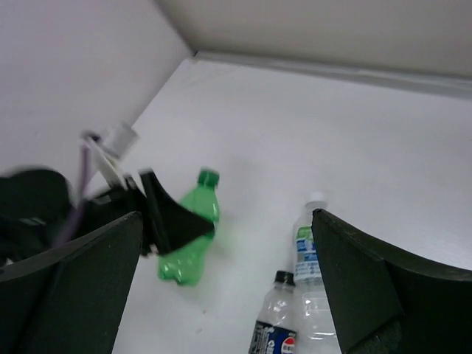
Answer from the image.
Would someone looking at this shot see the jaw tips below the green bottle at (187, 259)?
No.

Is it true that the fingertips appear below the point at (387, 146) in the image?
Yes.

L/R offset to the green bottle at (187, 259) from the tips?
Close to 5.7 cm left.

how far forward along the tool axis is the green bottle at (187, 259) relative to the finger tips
Close to 7.7 cm.

